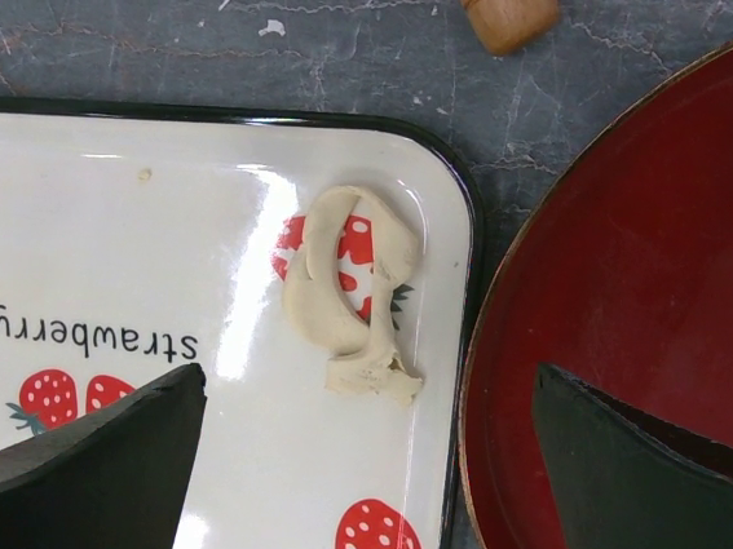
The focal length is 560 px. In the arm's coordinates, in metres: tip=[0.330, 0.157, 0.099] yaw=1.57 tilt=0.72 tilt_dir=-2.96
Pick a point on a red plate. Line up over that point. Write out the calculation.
Red plate: at (711, 270)
Going straight down, the gripper lands at: (402, 316)
Offset right in the picture ≈ 0.118 m
Offset up in the picture ≈ 0.021 m
Picture right, in the arm's axes = (cos(yaw), sin(yaw)) = (cos(1.57), sin(1.57)) = (0.001, 1.000)
Picture up, in the arm's axes = (-sin(yaw), cos(yaw)) = (-1.000, 0.001)
Move = offset right × picture right + offset up × picture up = 0.118 × (0.001, 1.000) + 0.021 × (-1.000, 0.001) = (-0.021, 0.118) m
Goal = tip + move = (0.330, 0.157) + (-0.021, 0.118) = (0.309, 0.275) m
Length of the move = √((-0.021)² + 0.118²) = 0.120 m
Already lined up (within 0.02 m)? 0.120 ≥ 0.02, so no
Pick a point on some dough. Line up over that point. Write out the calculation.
Dough: at (365, 368)
Going straight down, the gripper lands at: (402, 316)
Offset right in the picture ≈ -0.015 m
Offset up in the picture ≈ -0.021 m
Picture right, in the arm's axes = (cos(yaw), sin(yaw)) = (cos(1.57), sin(1.57)) = (0.001, 1.000)
Picture up, in the arm's axes = (-sin(yaw), cos(yaw)) = (-1.000, 0.001)
Move = offset right × picture right + offset up × picture up = -0.015 × (0.001, 1.000) + (-0.021) × (-1.000, 0.001) = (0.021, -0.015) m
Goal = tip + move = (0.330, 0.157) + (0.021, -0.015) = (0.351, 0.142) m
Length of the move = √(0.021² + (-0.015)²) = 0.026 m
Already lined up (within 0.02 m)? 0.026 ≥ 0.02, so no
